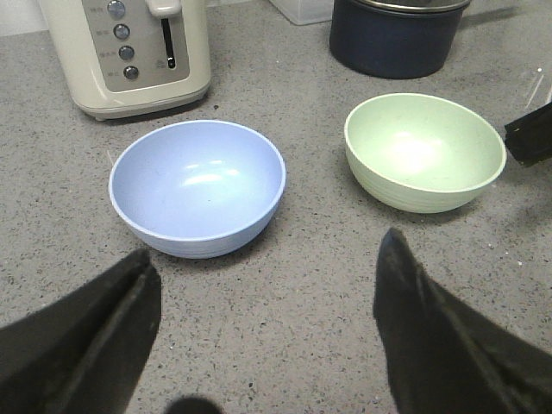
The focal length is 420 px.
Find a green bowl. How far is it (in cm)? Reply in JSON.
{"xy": [424, 154], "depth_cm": 41.7}
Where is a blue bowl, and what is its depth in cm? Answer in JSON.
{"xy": [196, 187], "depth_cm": 38.0}
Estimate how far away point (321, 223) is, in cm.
36.7
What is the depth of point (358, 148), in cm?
39.6
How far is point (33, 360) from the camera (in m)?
0.064
